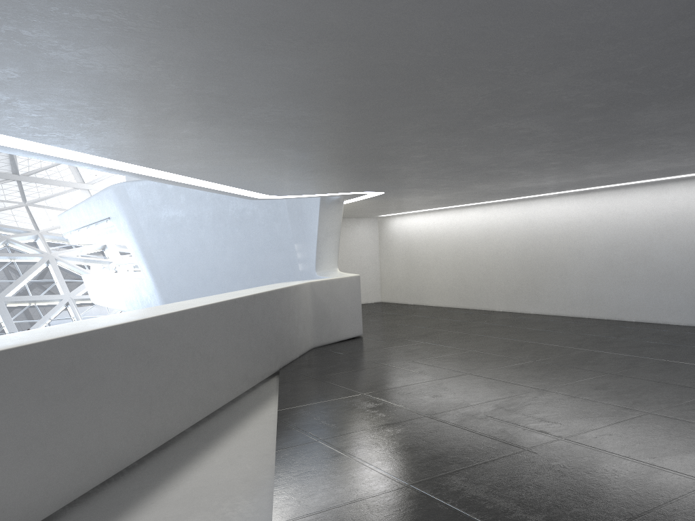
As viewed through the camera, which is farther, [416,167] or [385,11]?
[416,167]

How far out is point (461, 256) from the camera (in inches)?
901

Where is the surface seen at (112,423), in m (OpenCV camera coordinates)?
(-2.66, 1.85, 6.81)

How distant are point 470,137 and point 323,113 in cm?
296

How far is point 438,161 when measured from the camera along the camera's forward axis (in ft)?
35.2

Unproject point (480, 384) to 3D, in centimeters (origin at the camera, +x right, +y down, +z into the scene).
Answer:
(228, 212, 1031)

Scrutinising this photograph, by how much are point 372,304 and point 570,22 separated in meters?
22.2

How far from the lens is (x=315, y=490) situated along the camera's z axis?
6061mm

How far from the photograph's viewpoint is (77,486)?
6.19 metres

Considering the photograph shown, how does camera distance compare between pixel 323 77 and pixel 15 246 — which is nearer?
pixel 323 77

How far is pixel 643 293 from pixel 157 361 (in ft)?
46.1

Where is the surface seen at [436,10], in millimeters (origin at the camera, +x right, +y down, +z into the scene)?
(573, -1617, 3893)

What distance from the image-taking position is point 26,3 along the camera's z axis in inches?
133

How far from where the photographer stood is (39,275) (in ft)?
159

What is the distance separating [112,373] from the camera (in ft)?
22.5

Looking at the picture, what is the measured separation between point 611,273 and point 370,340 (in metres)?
7.54

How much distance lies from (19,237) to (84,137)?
4802cm

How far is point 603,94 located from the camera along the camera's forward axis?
21.6ft

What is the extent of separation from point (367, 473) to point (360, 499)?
2.18ft

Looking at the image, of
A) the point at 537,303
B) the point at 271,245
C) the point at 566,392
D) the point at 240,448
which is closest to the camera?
the point at 240,448

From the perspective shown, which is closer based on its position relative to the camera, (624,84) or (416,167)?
(624,84)

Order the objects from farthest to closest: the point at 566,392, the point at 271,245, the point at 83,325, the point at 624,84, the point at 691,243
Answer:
the point at 271,245, the point at 691,243, the point at 566,392, the point at 83,325, the point at 624,84

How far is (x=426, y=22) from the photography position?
4086mm
